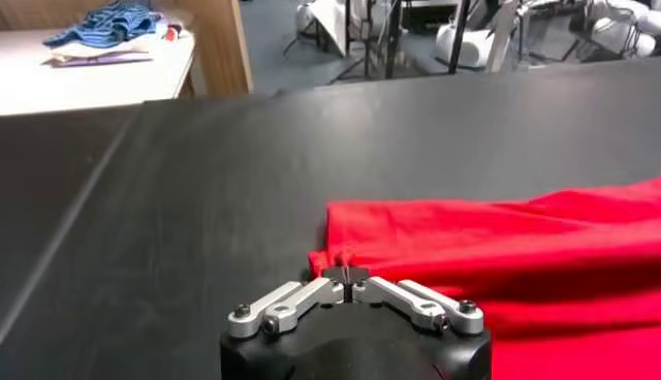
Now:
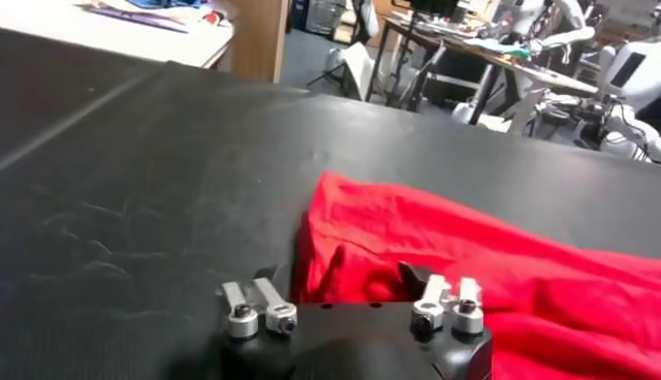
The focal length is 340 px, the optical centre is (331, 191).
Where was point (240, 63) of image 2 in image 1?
[210, 61]
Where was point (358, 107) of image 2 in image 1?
[326, 94]
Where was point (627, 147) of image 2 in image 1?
[619, 29]
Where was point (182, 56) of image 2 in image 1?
[153, 88]
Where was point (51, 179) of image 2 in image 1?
[87, 256]
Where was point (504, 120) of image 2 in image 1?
[488, 34]
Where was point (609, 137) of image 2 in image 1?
[599, 25]
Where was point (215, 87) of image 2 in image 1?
[192, 116]
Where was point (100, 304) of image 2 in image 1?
[157, 348]
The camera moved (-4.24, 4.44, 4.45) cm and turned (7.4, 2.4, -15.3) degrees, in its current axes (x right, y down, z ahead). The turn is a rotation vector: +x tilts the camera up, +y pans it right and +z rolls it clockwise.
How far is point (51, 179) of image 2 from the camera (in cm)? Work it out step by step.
Match in image 1: (87, 256)
Lens distortion: small
With the camera's turn undone = (87, 256) rotated by (-7.4, -2.4, 15.3) degrees = (44, 232)
Shift in y = 232 - 179 = 53 px
Pixels from centre = 232 - 191 = 41 px
Depth = (focal length * move down - pixels from centre * move ahead) / shift = (340 * 4.44 - 41 * 4.45) / 53 = (1509.6 - 182.45) / 53 = 1327.15 / 53 = 25.0 cm
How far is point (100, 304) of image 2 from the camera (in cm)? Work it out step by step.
Match in image 1: (157, 348)
Lens distortion: small
With the camera's turn undone = (157, 348) rotated by (-7.4, -2.4, 15.3) degrees = (82, 349)
Shift in y = 349 - 304 = 45 px
Pixels from centre = 349 - 191 = 158 px
Depth = (focal length * move down - pixels from centre * move ahead) / shift = (340 * 4.44 - 158 * 4.45) / 45 = (1509.6 - 703.1) / 45 = 806.5 / 45 = 17.9 cm
